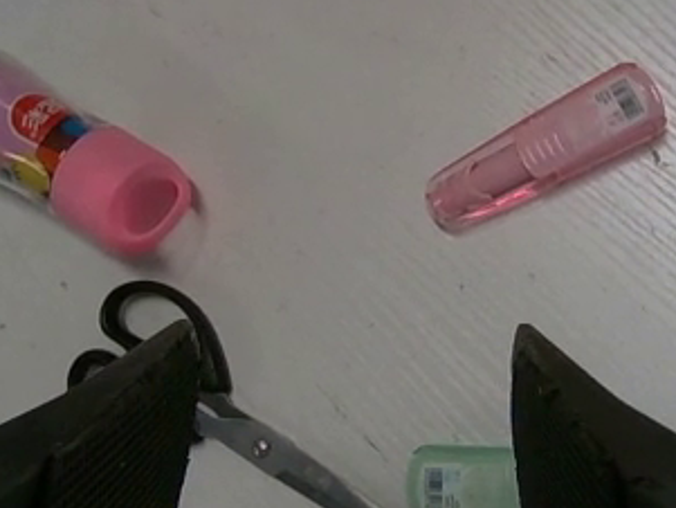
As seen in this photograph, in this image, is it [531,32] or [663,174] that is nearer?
[663,174]

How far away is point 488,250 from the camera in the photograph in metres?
0.304

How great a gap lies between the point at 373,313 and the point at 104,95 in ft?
0.513

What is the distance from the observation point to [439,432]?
301 mm

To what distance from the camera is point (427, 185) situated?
31.6 cm

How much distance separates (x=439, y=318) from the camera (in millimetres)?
308

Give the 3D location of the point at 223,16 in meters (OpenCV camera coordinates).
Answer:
(-0.046, -0.097, 0.362)

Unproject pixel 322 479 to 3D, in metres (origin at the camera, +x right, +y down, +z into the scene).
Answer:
(-0.005, 0.080, 0.314)

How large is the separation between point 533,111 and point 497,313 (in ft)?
0.237

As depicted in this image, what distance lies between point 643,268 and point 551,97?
2.67 inches

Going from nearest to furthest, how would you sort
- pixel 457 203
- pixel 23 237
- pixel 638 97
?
pixel 638 97 → pixel 457 203 → pixel 23 237

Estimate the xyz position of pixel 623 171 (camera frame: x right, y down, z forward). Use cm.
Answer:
(9.6, -2.8, 29.0)

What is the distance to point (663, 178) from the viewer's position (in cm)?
28.5

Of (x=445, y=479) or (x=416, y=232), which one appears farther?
(x=416, y=232)

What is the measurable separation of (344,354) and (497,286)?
0.061 m

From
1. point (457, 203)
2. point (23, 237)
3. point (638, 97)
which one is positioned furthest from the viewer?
point (23, 237)

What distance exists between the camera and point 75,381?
0.358m

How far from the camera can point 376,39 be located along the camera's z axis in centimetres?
33.4

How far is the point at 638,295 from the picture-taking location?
0.282 metres

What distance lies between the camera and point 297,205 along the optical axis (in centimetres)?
33.6

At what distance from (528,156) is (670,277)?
0.199 feet

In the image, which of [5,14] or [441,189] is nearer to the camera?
[441,189]

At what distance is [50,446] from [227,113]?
272 millimetres
